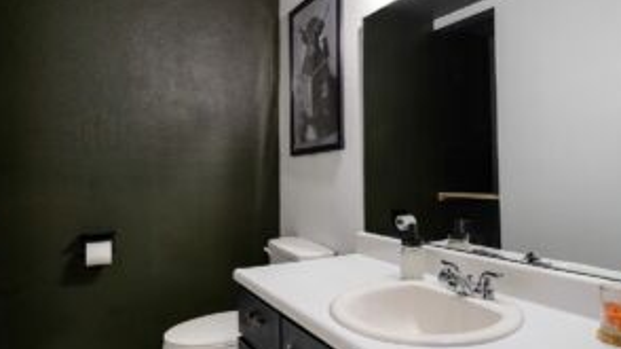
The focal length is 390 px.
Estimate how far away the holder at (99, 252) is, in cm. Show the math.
Edge pixels: (98, 233), (98, 268)
True size ~ 18.1 cm
Apparent size = 268 - 233 = 35 px
Distance = focal length * true size / apparent size = 390 * 18.1 / 35 = 201.7 cm
